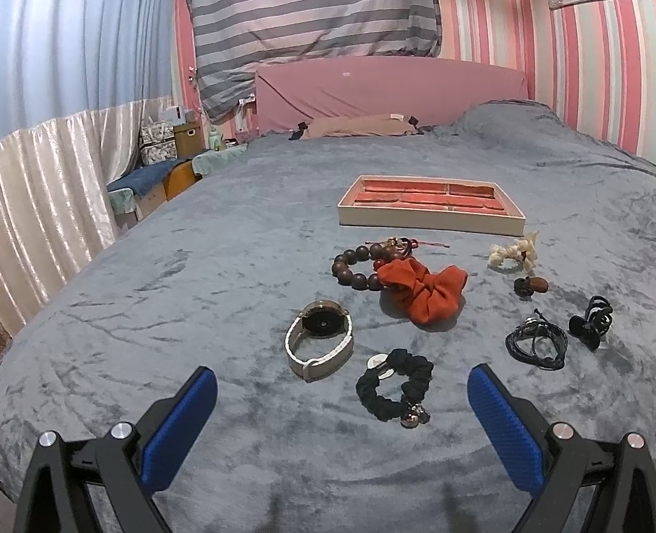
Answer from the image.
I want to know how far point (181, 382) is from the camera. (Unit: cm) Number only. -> 24.8
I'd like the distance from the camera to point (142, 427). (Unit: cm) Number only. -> 6.6
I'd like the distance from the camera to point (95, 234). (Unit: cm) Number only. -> 128.8
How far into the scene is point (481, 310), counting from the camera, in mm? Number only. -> 304
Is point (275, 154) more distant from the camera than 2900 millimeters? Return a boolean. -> False
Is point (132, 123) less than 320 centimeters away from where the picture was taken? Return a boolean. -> True
